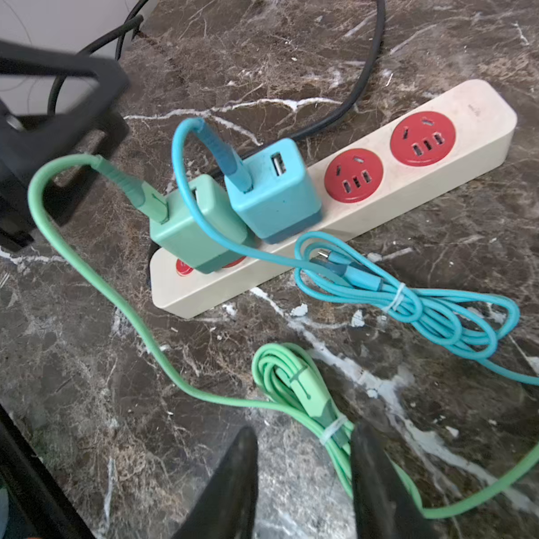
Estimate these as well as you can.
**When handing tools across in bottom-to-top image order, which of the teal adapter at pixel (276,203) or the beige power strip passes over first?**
the teal adapter

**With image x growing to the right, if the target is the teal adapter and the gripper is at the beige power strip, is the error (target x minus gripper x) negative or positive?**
negative

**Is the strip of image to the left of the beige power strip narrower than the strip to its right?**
no

